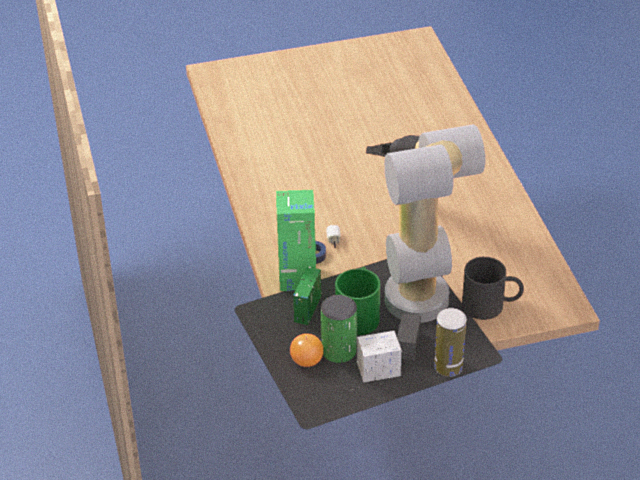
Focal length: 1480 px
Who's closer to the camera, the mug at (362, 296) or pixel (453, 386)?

the mug at (362, 296)

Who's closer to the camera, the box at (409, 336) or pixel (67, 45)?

the box at (409, 336)

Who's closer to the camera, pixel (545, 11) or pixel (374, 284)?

pixel (374, 284)

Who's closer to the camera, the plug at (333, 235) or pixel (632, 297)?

the plug at (333, 235)

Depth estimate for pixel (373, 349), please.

272 cm

